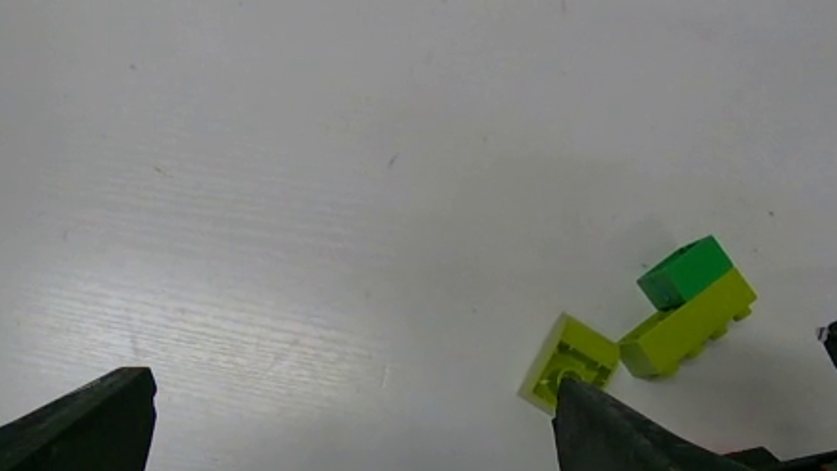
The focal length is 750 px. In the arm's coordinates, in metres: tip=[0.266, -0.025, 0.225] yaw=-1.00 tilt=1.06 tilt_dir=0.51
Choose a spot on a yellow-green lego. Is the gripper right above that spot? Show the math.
Yellow-green lego: pixel (671, 337)
Where the gripper would land: (321, 420)
Gap right in the image: about 0.163 m
Gap up in the image: about 0.039 m
Image right, in the arm's axes = (cos(yaw), sin(yaw)) = (cos(-1.00), sin(-1.00)) = (0.540, -0.841)
Image up, in the arm's axes = (-sin(yaw), cos(yaw)) = (0.841, 0.540)
Move = gap right * image right + gap up * image up = 0.163 * (0.540, -0.841) + 0.039 * (0.841, 0.540) = (0.121, -0.116) m
Target = tip + move = (0.266, -0.025) + (0.121, -0.116) = (0.387, -0.141) m
Length of the move = sqrt(0.121^2 + (-0.116)^2) = 0.168 m
Lined up (within 0.02 m)? 0.168 >= 0.02, so no
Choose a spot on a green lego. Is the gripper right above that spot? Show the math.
Green lego: pixel (692, 267)
Where the gripper would land: (321, 420)
Gap right in the image: about 0.175 m
Gap up in the image: about 0.073 m
Image right, in the arm's axes = (cos(yaw), sin(yaw)) = (cos(-1.00), sin(-1.00)) = (0.540, -0.841)
Image up, in the arm's axes = (-sin(yaw), cos(yaw)) = (0.841, 0.540)
Move = gap right * image right + gap up * image up = 0.175 * (0.540, -0.841) + 0.073 * (0.841, 0.540) = (0.156, -0.108) m
Target = tip + move = (0.266, -0.025) + (0.156, -0.108) = (0.422, -0.133) m
Length of the move = sqrt(0.156^2 + (-0.108)^2) = 0.190 m
Lined up (within 0.02 m)? 0.190 >= 0.02, so no
